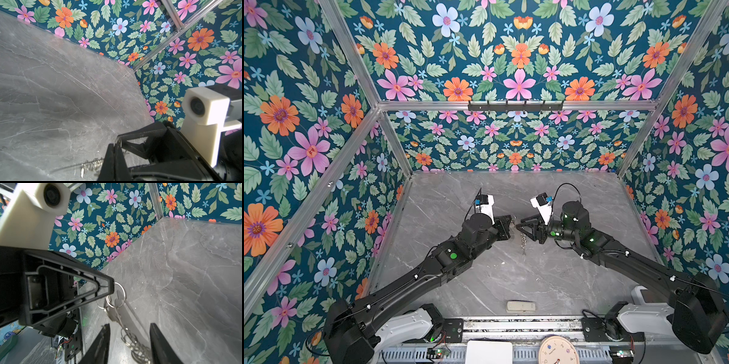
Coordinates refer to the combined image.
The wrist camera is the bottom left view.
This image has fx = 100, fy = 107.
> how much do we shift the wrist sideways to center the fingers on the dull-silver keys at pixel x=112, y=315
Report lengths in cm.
6.1 cm to the left
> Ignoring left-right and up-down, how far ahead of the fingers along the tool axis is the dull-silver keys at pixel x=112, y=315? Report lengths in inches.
8.6 in
